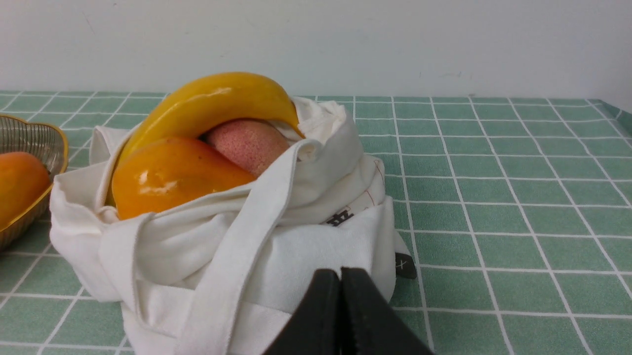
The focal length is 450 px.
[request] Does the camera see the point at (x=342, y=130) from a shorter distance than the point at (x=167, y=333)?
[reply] no
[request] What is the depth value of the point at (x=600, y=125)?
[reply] 20.0 in
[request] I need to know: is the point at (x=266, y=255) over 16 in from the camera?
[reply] no
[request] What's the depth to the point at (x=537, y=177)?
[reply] 16.4 in
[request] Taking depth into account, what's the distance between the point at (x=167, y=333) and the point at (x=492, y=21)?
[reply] 18.0 in
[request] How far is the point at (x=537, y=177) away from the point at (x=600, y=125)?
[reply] 6.2 in
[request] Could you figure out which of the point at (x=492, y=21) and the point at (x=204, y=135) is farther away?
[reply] the point at (x=492, y=21)
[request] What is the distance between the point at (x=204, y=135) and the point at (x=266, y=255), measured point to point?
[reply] 5.6 in
